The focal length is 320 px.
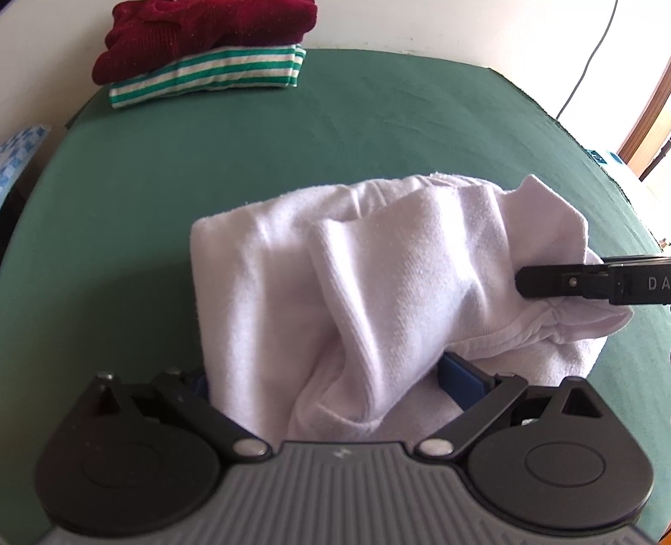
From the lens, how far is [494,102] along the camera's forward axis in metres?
0.454

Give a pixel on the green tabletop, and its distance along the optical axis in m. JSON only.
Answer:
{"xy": [377, 131], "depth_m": 0.313}

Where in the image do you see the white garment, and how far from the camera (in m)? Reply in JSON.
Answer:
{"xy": [377, 272], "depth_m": 0.122}

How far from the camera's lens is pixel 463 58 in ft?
1.845

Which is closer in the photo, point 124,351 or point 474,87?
point 124,351

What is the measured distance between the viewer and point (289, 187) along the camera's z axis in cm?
24.2

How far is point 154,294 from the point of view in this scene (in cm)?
17.5

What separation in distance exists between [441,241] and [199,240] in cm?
11.0

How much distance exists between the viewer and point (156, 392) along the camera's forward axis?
0.083 meters

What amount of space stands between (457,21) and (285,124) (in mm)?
520

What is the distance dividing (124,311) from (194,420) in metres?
0.132

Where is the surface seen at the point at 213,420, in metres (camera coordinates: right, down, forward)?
(-0.032, 0.038, 0.072)

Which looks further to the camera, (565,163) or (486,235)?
(565,163)

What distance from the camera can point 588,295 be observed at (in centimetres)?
13.2

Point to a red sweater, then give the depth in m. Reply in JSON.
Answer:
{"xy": [206, 33], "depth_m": 0.261}

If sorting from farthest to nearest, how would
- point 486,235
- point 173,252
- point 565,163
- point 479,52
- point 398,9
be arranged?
point 479,52, point 398,9, point 565,163, point 173,252, point 486,235

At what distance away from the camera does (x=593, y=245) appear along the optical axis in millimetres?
268

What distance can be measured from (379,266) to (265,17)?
0.342 m

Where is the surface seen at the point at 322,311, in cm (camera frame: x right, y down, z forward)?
(-0.5, 1.5, 12.5)

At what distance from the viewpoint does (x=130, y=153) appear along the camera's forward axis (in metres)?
0.250
